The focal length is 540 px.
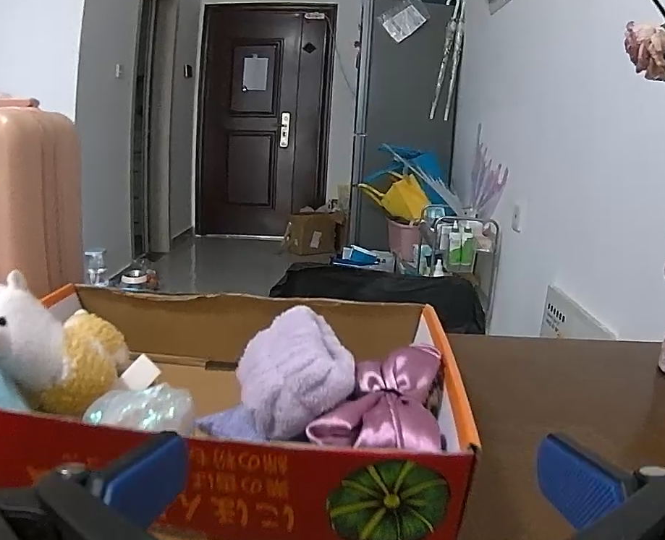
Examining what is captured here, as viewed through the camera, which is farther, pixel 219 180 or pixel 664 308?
pixel 219 180

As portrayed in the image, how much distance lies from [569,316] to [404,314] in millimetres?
1006

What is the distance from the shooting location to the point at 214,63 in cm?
451.2

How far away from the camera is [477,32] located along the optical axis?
241.5cm

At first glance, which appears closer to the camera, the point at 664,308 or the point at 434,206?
the point at 664,308

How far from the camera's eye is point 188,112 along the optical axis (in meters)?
4.445

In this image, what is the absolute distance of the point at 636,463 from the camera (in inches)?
13.08

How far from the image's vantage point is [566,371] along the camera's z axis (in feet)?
1.629

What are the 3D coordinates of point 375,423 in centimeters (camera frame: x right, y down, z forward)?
(2.1, 7.6, 26.0)

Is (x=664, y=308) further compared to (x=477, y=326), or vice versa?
(x=477, y=326)

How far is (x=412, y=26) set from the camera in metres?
2.779

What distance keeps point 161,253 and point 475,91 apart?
2676mm

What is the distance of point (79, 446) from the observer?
24.3cm

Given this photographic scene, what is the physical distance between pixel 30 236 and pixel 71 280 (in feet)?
0.332

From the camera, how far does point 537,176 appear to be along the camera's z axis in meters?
1.631

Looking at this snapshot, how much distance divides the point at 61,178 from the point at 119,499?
19.68 inches

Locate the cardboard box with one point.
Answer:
(199,450)

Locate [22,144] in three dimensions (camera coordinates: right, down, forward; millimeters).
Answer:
(-284, -119, 426)
